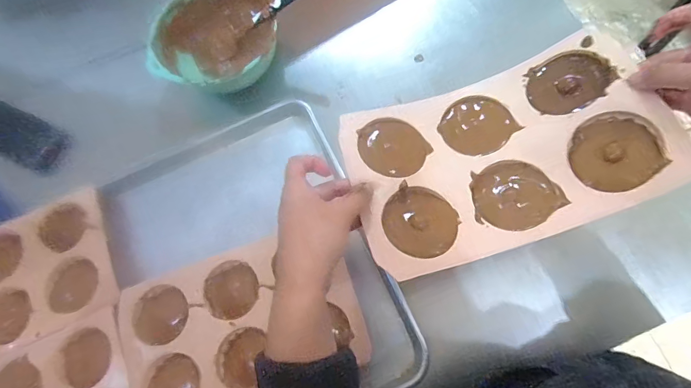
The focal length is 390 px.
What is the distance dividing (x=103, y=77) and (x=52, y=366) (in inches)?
22.65

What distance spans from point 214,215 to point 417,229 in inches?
11.91

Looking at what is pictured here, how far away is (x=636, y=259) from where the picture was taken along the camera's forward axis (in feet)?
1.565

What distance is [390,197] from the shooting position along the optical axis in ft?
1.192

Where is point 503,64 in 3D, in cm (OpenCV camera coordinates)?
(23.1, -19.1, 55.9)

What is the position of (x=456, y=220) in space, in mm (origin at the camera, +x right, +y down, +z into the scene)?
(104, 24, 364)

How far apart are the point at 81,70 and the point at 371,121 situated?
2.300 feet

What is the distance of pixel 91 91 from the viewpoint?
808 millimetres

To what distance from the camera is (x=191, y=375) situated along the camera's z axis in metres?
0.450

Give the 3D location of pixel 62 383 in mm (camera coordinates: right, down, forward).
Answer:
(-321, 214, 458)

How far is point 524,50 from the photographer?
558mm

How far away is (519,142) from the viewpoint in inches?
14.57

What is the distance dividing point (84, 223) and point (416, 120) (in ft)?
1.452

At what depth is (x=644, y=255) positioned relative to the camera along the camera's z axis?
0.476 m

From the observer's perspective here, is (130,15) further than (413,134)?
Yes

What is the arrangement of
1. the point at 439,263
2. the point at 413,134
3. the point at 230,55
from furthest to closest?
the point at 230,55, the point at 413,134, the point at 439,263

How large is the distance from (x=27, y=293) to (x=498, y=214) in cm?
56.6

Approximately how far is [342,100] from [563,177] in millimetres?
320

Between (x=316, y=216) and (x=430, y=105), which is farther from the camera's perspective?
(x=430, y=105)

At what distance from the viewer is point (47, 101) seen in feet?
2.560

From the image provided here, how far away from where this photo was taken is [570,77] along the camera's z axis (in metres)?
0.370

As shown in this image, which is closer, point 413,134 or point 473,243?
point 473,243

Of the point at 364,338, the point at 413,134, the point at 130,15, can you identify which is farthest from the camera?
the point at 130,15
